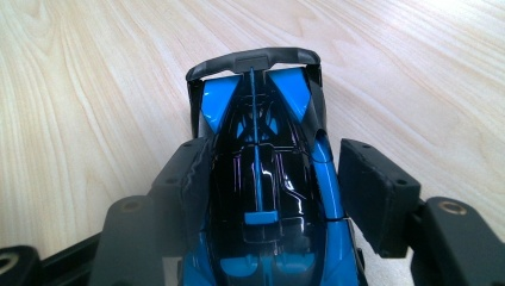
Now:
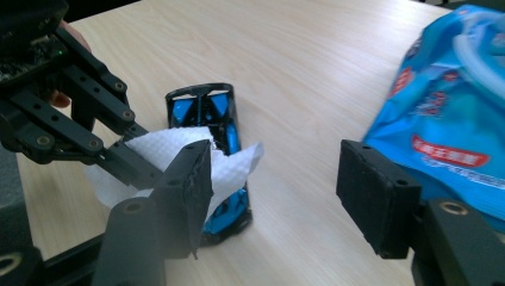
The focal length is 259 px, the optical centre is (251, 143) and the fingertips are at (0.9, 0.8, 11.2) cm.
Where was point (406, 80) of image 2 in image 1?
out of view
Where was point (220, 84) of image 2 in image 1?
[292, 49]
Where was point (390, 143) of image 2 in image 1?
out of view
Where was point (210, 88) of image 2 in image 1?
[271, 59]
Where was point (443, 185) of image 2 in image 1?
out of view
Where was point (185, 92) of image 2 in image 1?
[223, 66]
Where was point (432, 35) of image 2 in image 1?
out of view
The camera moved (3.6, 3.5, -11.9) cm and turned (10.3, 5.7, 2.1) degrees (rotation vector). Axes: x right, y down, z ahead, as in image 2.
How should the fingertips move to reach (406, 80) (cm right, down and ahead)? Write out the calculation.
In image 1: out of view, so can't triangulate
Estimated depth ≈ 23.8 cm
Right of the camera ≈ 14.4 cm
Down from the camera ≈ -5.9 cm
Offset = (right, down, depth) - fingertips = (14.4, -5.9, 23.8) - (0.9, 0.8, 11.2) = (13.5, -6.7, 12.6) cm
Between the fingers? no
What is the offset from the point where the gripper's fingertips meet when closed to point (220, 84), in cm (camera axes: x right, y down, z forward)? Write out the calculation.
In image 1: (292, 49)
Lens distortion: small
Corrected for the turn = (292, 49) rotated by (-10.3, -5.7, -2.1) degrees = (262, 99)
Disparity in x = 262 - 220 = 42 px
Pixels from centre = 262 - 251 = 11 px
Depth = (focal length · move right - pixels from centre · move ahead) / disparity = (259 · 3.6 - 11 · (-11.9)) / 42 = (932.4 - (-130.9)) / 42 = 1063.3 / 42 = 25.3 cm
Right of the camera = (x - centre x) · depth / focal length = (220 - 251) · 25.3 / 259 = -3.0 cm
Down from the camera = (y - centre y) · depth / focal length = (84 - 143) · 25.3 / 259 = -5.8 cm
Offset = (right, down, depth) - fingertips = (-3.0, -5.8, 25.3) - (0.9, 0.8, 11.2) = (-3.9, -6.6, 14.1) cm
Between the fingers? no
